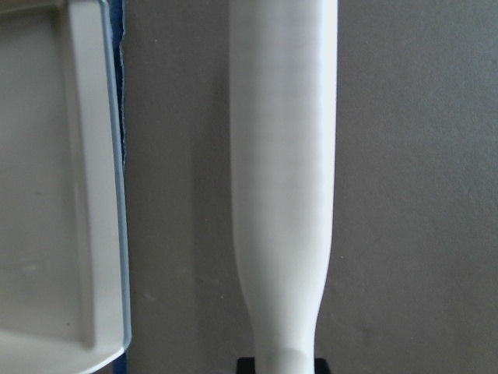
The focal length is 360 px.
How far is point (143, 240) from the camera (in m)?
0.238
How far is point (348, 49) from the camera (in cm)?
22.6
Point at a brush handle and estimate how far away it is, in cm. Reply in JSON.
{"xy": [282, 39], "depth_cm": 13.0}
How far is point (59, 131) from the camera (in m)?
0.232
